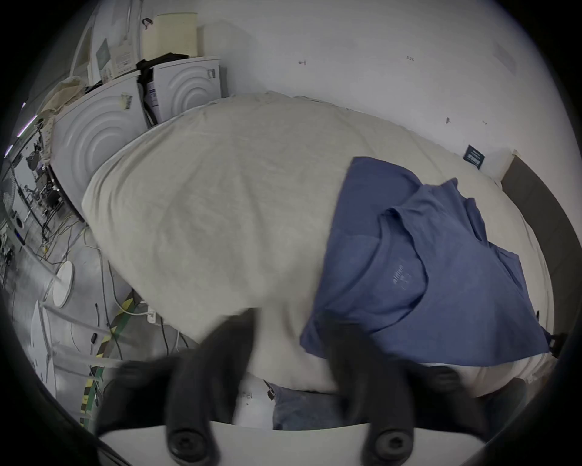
Compute the depth of the spot at pixel x=161, y=257 in camera coordinates. (in millimetres) Roughly is fine. Just the number.
179
Compute the depth of the spot at pixel x=285, y=93 in camera coordinates. (in millimetres) Roughly is fine. Just the number.
938
Compute the depth of the spot at pixel x=293, y=173 in camera coordinates. (in millimetres) Roughly is fine. Just the number.
281
Compute the depth of the spot at pixel x=253, y=120 in camera coordinates. (in millimetres) Roughly is fine. Just the number.
455
Compute the depth of the spot at pixel x=179, y=131 in camera coordinates. (in millimetres) Roughly is fine. Just the number.
425
Compute the depth of the spot at pixel x=375, y=149 in camera coordinates. (in millimetres) Roughly is fine. Just the number.
384
